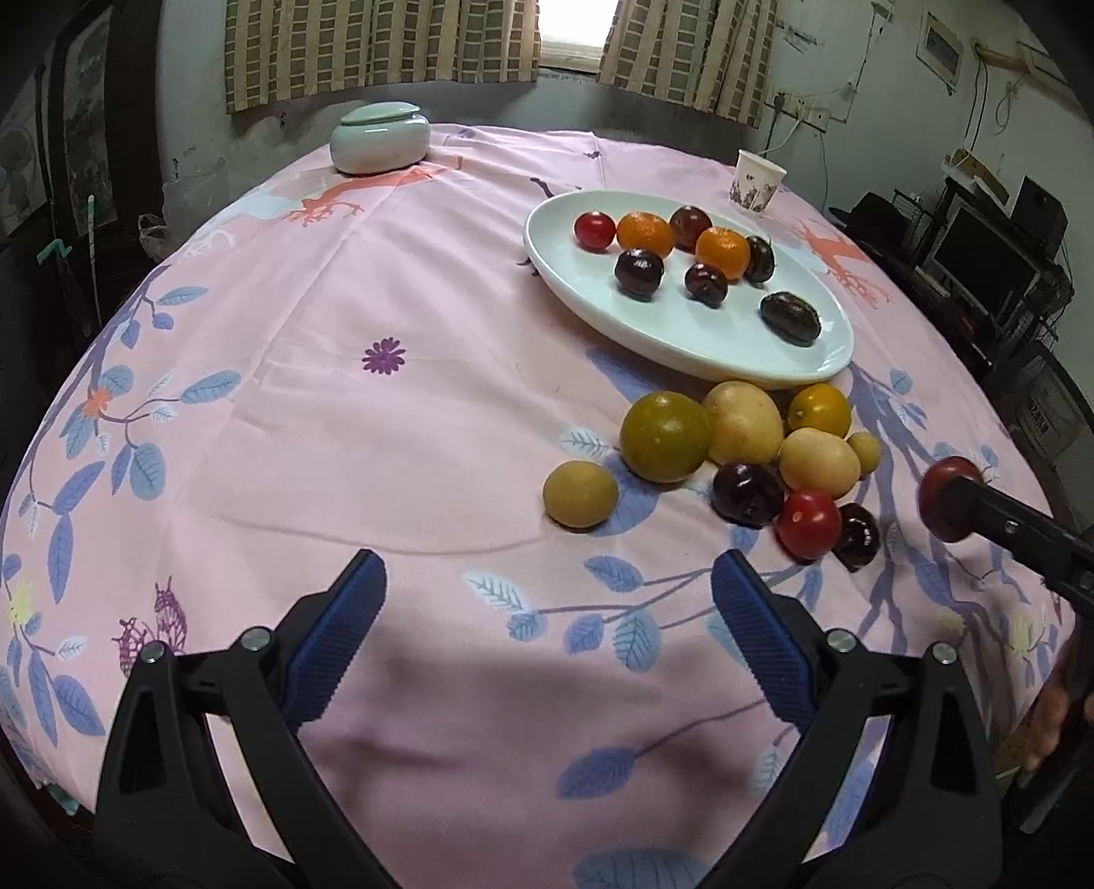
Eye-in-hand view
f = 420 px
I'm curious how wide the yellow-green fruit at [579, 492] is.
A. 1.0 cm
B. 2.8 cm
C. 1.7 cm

B

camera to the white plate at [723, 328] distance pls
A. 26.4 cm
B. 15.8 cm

A

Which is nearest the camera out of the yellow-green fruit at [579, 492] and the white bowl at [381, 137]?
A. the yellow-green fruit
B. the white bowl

A

